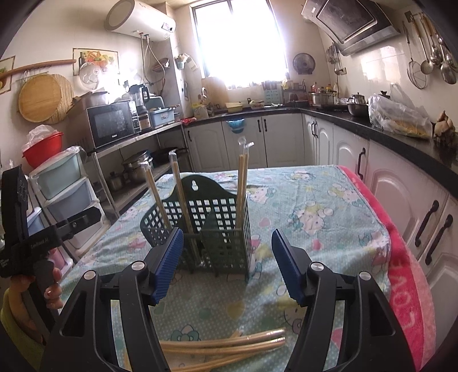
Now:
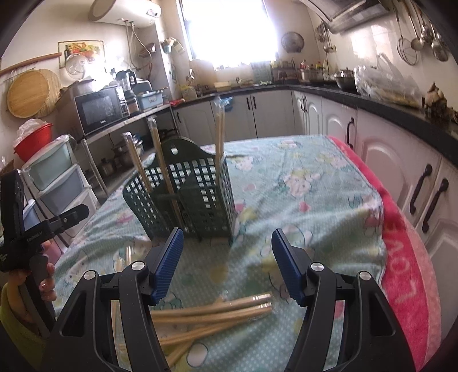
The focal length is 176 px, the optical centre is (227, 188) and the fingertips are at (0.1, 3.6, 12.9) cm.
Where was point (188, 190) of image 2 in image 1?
[209, 231]
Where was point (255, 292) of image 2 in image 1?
[270, 327]
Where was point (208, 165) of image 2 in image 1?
[229, 204]
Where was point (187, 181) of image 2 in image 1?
[207, 219]
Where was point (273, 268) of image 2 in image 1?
[288, 306]
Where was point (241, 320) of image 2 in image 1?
[256, 352]
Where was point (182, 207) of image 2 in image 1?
[201, 244]
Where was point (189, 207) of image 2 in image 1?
[207, 242]
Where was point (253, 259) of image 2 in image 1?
[269, 297]
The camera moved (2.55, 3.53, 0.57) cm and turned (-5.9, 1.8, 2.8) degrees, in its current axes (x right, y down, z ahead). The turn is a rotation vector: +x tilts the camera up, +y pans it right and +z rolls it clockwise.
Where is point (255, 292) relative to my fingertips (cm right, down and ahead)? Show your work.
Match in image 1: (270, 327)
Lens distortion: too large to triangulate
Estimated depth ≈ 19.3 cm
Right of the camera ≈ 3.5 cm
Down from the camera ≈ 13.2 cm
Offset = (right, down, depth) − fingertips = (3.5, 13.2, 19.3) − (0.1, 3.6, 12.9) = (3.4, 9.6, 6.4) cm
Between the fingers? no
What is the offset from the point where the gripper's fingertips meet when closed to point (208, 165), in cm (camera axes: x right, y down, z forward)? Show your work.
Match in image 1: (229, 204)
Lens distortion: small
Corrected for the turn = (229, 204) rotated by (5.9, -1.8, -2.8) degrees = (224, 186)
Disparity in y = 186 − 165 = 21 px
Pixels from centre = 186 − 188 = -2 px
Depth = (focal length × move down − pixels from centre × move ahead) / disparity = (176 × 3.53 − (-2) × 0.57) / 21 = (621.28 − (-1.14)) / 21 = 622.42 / 21 = 29.6 cm
Right of the camera = (x − centre x) × depth / focal length = (208 − 227) × 29.6 / 176 = -3.2 cm
Down from the camera = (y − centre y) × depth / focal length = (165 − 188) × 29.6 / 176 = -3.9 cm
Offset = (right, down, depth) − fingertips = (-3.2, -3.9, 29.6) − (0.1, 3.6, 12.9) = (-3.3, -7.5, 16.7) cm
Between the fingers? no
